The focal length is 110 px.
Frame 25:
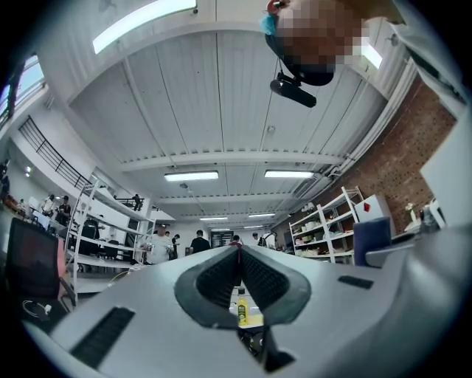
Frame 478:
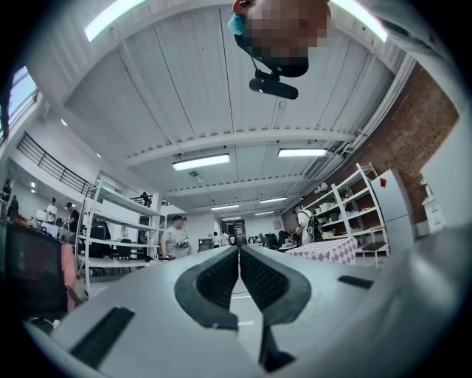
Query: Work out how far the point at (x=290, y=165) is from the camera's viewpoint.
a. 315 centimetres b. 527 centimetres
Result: a.
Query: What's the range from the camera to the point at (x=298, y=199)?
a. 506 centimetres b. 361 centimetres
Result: a.
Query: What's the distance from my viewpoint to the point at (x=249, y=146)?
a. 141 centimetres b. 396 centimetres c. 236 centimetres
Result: c.
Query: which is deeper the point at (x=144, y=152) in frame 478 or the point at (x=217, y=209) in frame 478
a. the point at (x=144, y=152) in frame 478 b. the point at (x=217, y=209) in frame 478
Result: b.
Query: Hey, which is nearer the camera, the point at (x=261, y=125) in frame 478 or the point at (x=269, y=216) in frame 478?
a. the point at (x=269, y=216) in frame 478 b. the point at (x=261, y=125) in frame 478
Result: b.
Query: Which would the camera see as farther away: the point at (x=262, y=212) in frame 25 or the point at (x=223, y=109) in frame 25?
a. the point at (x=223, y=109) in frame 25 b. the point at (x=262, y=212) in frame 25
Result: b.
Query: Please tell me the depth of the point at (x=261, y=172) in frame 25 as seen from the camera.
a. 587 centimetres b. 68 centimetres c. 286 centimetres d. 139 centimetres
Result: c.
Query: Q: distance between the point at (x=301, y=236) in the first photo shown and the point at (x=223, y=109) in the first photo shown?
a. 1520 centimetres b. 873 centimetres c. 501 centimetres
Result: c.
